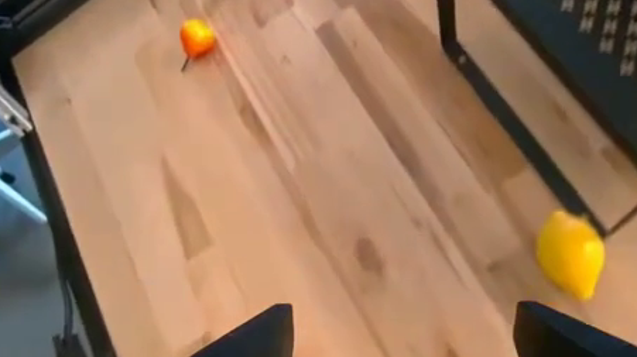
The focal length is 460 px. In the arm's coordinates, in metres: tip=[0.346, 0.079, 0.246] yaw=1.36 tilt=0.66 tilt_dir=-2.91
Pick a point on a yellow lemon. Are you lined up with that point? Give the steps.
Yellow lemon: pixel (568, 244)
Going straight down, the gripper lands at: (489, 336)
Gap right in the image ~ 0.058 m
Gap up in the image ~ 0.059 m
Image right, in the arm's axes = (cos(yaw), sin(yaw)) = (cos(1.36), sin(1.36)) = (0.209, 0.978)
Image up, in the arm's axes = (-sin(yaw), cos(yaw)) = (-0.978, 0.209)
Move = gap right * image right + gap up * image up = 0.058 * (0.209, 0.978) + 0.059 * (-0.978, 0.209) = (-0.046, 0.069) m
New position = tip + move = (0.346, 0.079) + (-0.046, 0.069) = (0.300, 0.148) m
Length of the move = sqrt((-0.046)**2 + 0.069**2) = 0.083 m
Lined up (within 0.02 m)? 0.083 >= 0.02, so no
